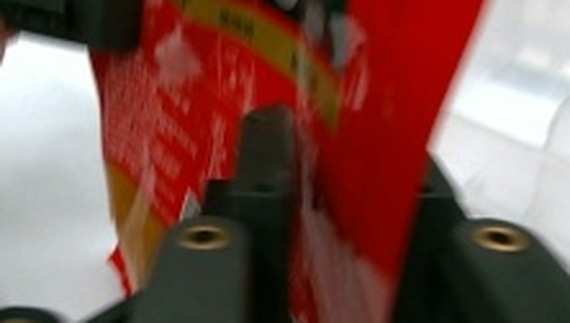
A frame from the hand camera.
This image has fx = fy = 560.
Report the point-to-point distance between the point at (471, 211) and the point at (29, 255).
Options: 41.8 centimeters | 19.1 centimeters
19.1 centimeters
How far does the camera sit from the point at (276, 62)?
Options: 6.2 centimeters | 11.5 centimeters | 3.3 centimeters
11.5 centimeters
Camera-to-point at (237, 47) range?
Options: 5.9 centimeters | 12.9 centimeters
12.9 centimeters
Check whether the point at (29, 255) lies at a greater depth than the point at (568, 180).
Options: No | Yes
Yes
depth of the point at (401, 178)
Options: 53.7 centimeters | 13.3 centimeters | 26.7 centimeters | 6.6 centimeters
6.6 centimeters
More than 18 centimeters between the camera and the point at (471, 211)?
Options: Yes | No
Yes
